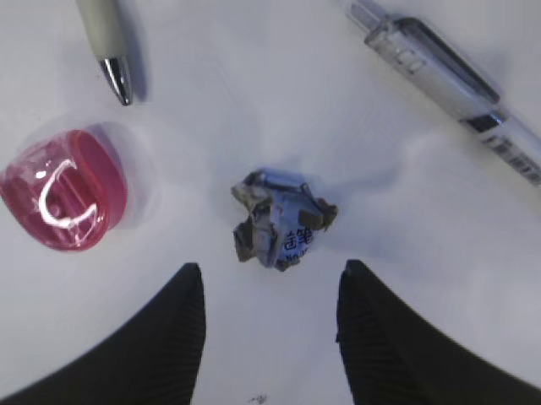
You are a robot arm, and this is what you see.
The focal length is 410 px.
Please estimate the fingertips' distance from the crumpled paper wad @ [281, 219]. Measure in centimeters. Around 2.7cm.
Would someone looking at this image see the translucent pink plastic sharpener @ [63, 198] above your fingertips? Yes.
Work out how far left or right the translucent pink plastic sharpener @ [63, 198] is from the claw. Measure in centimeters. Left: 7.3cm.
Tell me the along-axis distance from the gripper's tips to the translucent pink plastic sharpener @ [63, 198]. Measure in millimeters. Around 38mm.
